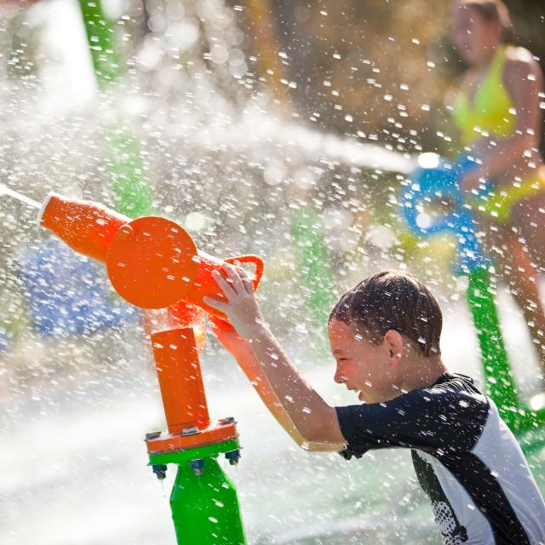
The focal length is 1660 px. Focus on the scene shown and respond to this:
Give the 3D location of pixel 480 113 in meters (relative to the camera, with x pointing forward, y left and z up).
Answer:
(6.91, -0.86, 0.66)

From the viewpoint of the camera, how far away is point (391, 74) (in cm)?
2127

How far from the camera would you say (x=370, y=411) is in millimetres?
2879

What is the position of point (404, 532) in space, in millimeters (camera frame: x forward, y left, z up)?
(3965, -316, -620)

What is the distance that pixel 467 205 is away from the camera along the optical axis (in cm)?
682

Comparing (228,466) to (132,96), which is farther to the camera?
(132,96)

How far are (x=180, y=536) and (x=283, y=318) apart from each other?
1230 cm

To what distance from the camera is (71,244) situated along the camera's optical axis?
2.86 metres

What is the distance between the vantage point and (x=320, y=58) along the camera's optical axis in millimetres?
20797

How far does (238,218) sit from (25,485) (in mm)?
11884

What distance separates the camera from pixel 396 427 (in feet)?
9.39

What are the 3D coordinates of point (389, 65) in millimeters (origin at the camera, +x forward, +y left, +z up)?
(20906, -1472, 2606)

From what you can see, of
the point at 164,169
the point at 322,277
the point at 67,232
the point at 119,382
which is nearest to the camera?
the point at 67,232

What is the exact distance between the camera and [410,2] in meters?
20.1

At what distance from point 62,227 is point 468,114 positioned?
173 inches

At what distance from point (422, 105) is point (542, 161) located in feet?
44.6

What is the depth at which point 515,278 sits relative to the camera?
21.2 ft

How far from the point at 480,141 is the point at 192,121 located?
36.1ft

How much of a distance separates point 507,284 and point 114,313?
10506 millimetres

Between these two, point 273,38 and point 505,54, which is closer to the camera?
point 505,54

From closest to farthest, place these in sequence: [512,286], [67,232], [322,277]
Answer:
[67,232]
[512,286]
[322,277]

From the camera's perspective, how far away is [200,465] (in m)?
2.65
